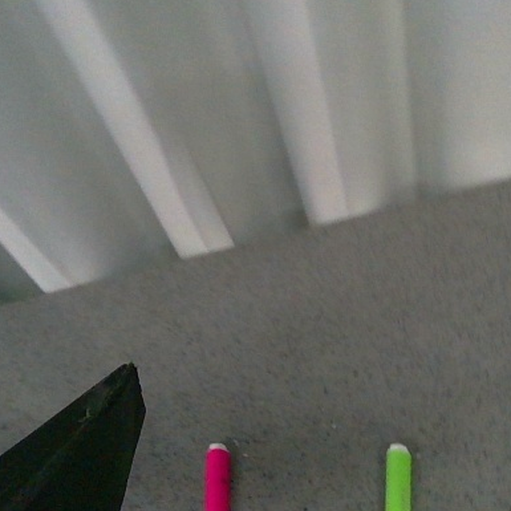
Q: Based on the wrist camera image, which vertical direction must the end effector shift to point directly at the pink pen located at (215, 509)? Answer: down
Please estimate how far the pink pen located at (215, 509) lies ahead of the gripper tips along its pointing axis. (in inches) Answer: 5.4
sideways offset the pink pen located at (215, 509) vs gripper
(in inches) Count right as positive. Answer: -2.6
